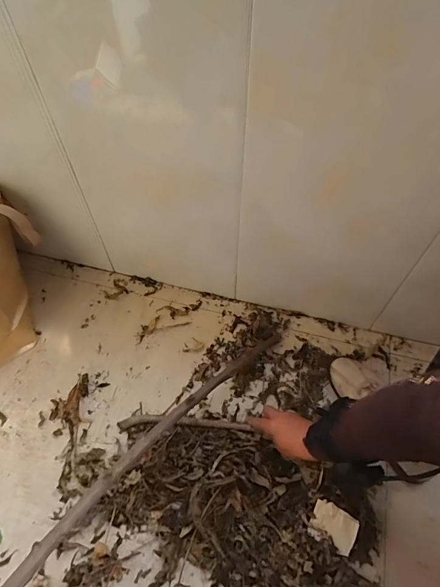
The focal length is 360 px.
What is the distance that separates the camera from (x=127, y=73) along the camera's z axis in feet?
4.560

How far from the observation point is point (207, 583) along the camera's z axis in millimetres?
552

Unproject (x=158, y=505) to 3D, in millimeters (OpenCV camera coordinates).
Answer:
(-100, 347, 593)

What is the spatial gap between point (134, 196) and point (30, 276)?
38.5cm

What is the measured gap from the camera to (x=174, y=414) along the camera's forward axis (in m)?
0.584

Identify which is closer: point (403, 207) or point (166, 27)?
point (403, 207)

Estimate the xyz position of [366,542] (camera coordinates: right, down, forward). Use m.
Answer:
(0.233, 0.398, 0.579)

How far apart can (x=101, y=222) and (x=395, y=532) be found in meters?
0.779

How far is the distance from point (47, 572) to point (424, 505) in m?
0.625

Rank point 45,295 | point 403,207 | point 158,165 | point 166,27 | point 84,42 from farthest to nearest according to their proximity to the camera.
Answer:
point 84,42 → point 166,27 → point 45,295 → point 158,165 → point 403,207

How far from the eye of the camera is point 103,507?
23.35 inches

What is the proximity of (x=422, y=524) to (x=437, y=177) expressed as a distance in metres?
0.557

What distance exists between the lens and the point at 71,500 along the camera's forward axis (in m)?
0.616

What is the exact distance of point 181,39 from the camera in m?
1.018

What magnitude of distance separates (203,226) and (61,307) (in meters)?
0.395

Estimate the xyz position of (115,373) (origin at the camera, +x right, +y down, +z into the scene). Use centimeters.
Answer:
(-21.3, 16.4, 74.2)

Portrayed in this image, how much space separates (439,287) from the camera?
0.626m

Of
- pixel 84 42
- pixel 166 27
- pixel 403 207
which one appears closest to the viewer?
pixel 403 207

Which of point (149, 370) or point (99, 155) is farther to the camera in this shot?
point (149, 370)

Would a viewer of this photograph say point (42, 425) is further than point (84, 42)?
No

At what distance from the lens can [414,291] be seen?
2.154 ft

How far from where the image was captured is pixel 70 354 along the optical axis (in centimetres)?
76.7

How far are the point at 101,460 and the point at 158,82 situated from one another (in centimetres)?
131.0
